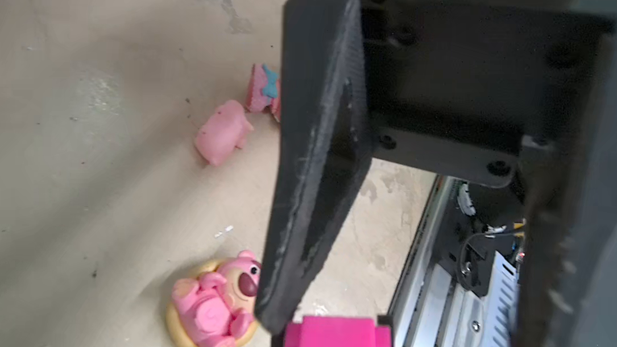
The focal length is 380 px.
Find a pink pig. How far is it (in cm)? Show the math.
Position in the image: (222, 134)
Opposite edges: (202, 154), (244, 114)
Apparent size = sqrt((244 - 202)**2 + (154 - 114)**2) = 58 px
True size ~ 4.1 cm
Distance = focal length * true size / apparent size = 380 * 4.1 / 58 = 26.9 cm
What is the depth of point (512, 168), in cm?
12.5
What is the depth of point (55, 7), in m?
0.27
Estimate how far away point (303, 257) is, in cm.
10.4
